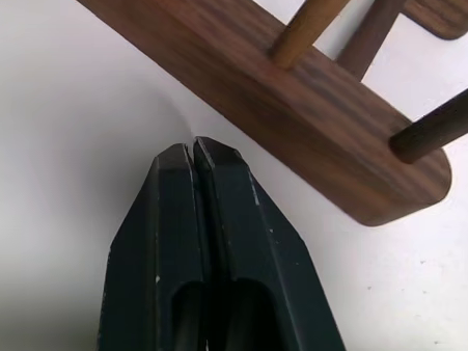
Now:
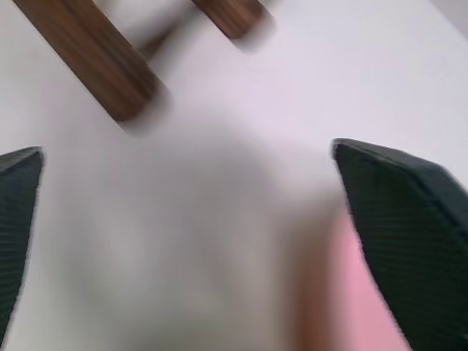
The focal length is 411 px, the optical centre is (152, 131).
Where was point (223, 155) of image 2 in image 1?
out of view
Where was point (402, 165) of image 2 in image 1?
on the gripper
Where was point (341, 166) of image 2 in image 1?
on the gripper
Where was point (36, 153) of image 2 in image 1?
on the gripper
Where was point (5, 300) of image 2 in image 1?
on the gripper
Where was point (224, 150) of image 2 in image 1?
out of view
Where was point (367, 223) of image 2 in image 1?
on the gripper
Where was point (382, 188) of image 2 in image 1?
on the gripper
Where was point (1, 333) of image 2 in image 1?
on the gripper
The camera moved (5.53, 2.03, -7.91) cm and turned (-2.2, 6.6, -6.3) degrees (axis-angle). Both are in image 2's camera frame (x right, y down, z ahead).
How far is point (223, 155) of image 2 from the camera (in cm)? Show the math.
Same point in image 1: out of view, so can't triangulate
Depth by eye ≈ 20.1 cm
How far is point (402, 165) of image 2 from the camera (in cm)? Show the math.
Same point in image 1: it moves with the camera, so can't triangulate
Depth by eye ≈ 7.5 cm
